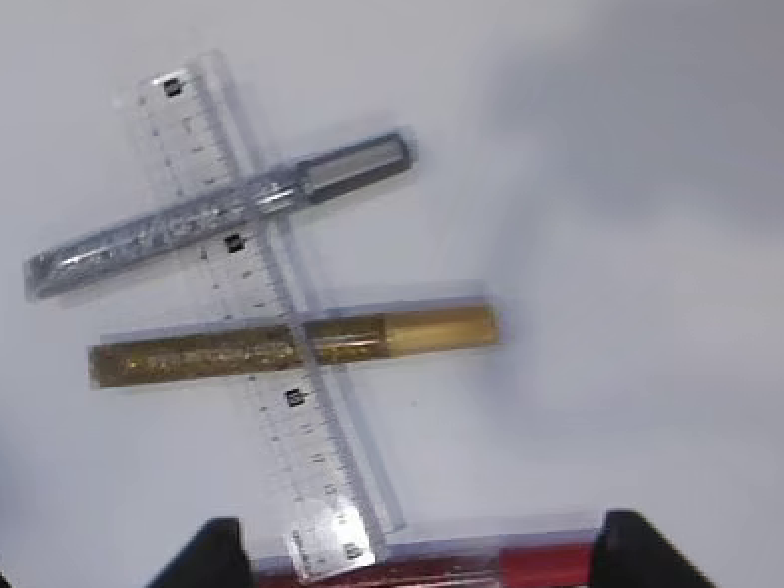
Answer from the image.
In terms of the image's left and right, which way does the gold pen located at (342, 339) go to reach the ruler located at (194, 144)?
left
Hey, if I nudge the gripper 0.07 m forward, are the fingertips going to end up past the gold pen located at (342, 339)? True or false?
False
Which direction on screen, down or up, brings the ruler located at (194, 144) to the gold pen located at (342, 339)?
down
